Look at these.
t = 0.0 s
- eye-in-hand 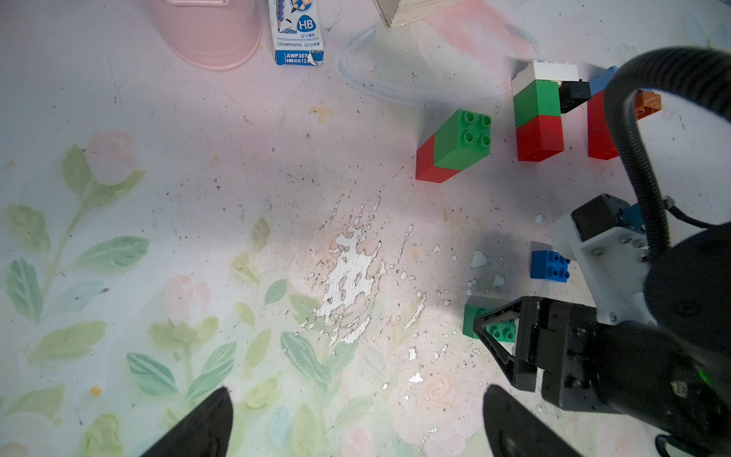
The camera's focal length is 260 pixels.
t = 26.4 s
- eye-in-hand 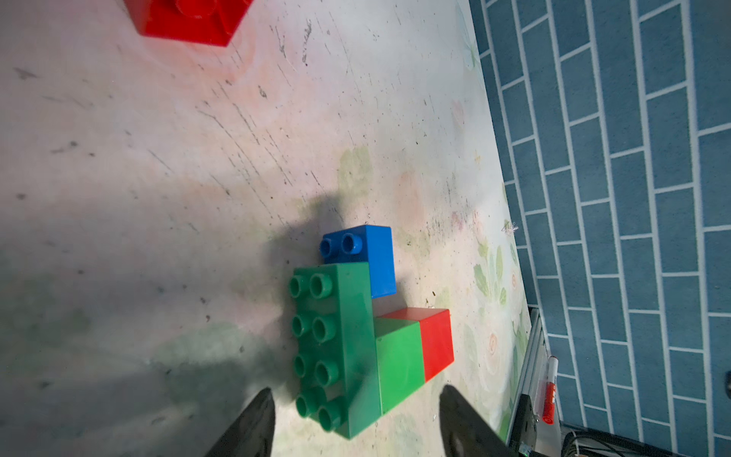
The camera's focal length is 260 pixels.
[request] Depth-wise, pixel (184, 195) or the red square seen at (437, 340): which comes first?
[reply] pixel (184, 195)
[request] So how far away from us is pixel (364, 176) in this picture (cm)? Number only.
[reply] 16.0
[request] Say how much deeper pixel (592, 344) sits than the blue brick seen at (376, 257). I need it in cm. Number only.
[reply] 37.0
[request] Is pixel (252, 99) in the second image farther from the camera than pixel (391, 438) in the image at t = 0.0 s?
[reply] No.
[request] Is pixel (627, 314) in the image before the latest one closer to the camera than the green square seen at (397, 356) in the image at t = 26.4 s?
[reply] No.
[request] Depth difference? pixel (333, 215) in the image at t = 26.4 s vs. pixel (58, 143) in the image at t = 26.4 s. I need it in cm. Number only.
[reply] 6.9
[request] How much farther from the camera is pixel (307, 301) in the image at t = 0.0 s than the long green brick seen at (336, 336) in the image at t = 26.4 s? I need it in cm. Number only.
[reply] 15.4
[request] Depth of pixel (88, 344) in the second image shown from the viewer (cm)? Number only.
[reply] 6.9
